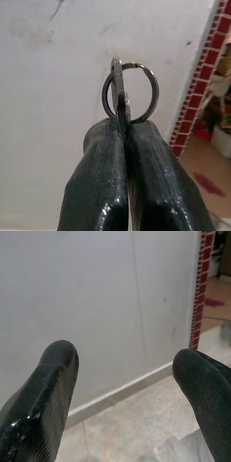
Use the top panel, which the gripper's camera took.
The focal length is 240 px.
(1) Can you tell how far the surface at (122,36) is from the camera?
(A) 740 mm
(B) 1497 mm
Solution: (A) 740 mm
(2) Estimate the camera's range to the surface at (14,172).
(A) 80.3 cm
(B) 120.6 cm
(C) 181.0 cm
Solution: (A) 80.3 cm
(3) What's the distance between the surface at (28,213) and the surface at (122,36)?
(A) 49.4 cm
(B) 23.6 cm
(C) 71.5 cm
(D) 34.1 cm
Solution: (C) 71.5 cm
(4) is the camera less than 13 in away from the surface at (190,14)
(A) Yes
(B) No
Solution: (B) No
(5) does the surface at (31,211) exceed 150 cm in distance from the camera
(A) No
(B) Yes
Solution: (A) No
